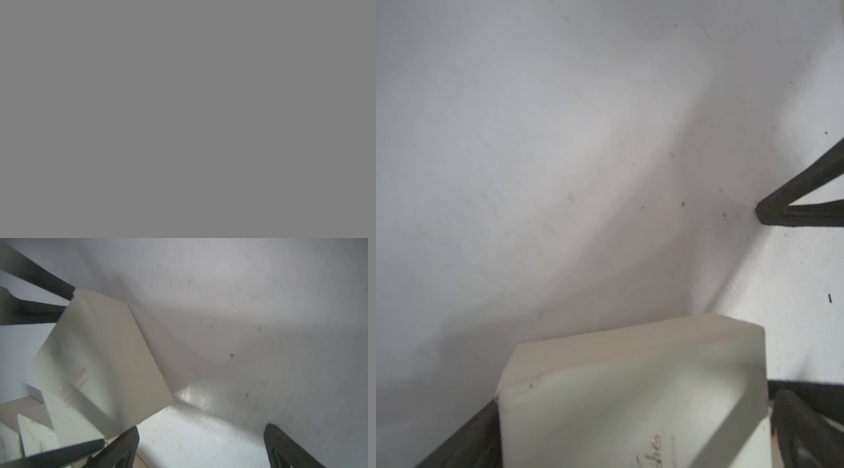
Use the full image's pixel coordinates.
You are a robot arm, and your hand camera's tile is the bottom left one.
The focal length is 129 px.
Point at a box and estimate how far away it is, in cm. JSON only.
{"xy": [104, 361], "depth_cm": 8.4}
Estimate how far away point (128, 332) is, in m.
0.101
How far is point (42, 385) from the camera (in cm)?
10.9
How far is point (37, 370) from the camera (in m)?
0.110
